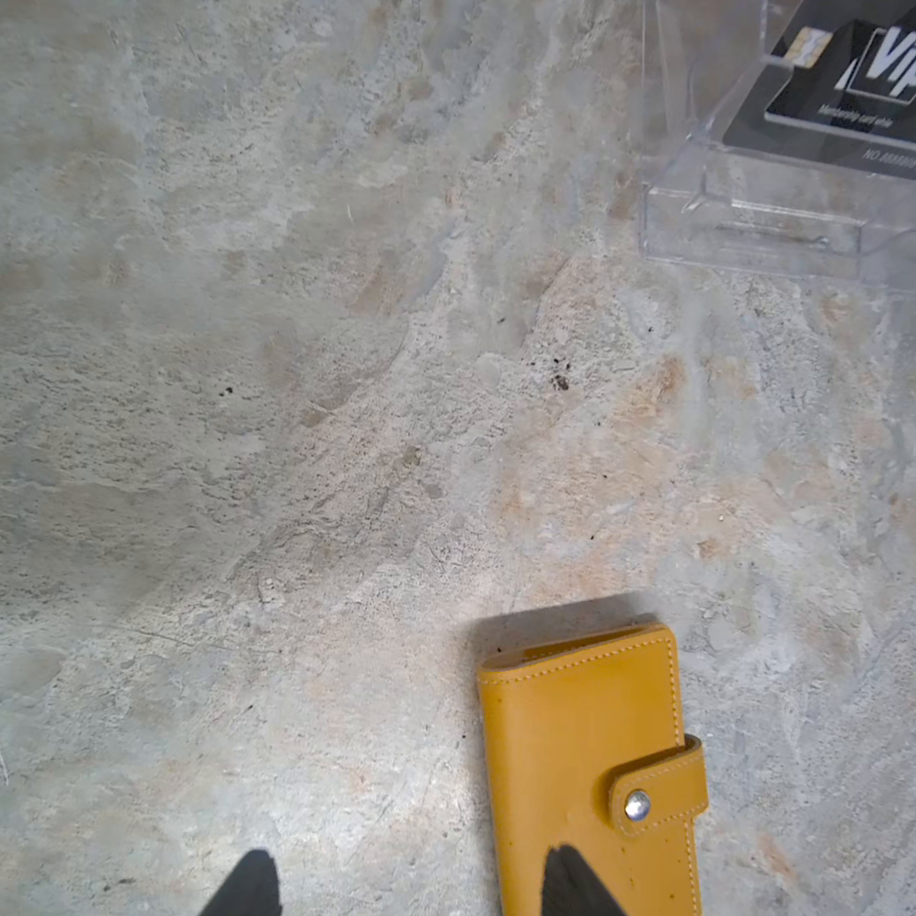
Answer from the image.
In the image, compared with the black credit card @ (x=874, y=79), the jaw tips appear lower.
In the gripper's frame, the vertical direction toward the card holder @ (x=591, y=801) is down.
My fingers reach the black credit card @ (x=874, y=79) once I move 141 mm to the right, 123 mm up and 158 mm forward.
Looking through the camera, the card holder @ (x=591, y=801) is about 197 mm away.
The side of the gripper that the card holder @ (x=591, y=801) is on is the right.
